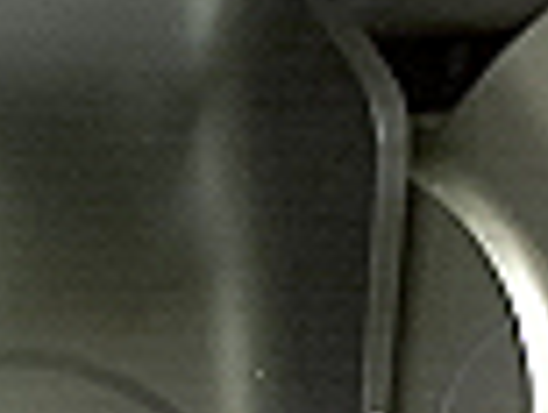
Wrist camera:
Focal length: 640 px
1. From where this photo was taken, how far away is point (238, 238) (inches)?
That's 7.5 in.
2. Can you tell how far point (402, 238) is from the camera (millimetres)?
I'd say 181 mm.
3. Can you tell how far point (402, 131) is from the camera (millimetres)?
162 mm from the camera.
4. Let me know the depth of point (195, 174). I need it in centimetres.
Looks like 18.4 cm.
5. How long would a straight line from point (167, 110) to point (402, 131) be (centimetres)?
About 6.3 cm apart.
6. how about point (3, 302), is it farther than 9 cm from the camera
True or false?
true
